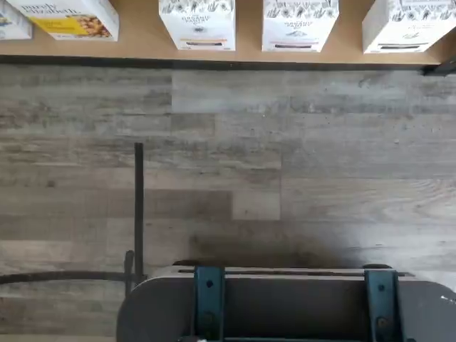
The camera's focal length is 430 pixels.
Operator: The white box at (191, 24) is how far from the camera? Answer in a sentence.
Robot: Measured from the camera, the white box at (191, 24) is 74.9 centimetres away.
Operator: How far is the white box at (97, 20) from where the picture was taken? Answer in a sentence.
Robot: The distance from the camera to the white box at (97, 20) is 78.7 centimetres.
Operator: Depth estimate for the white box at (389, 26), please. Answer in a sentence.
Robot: The white box at (389, 26) is at a depth of 72.2 centimetres.
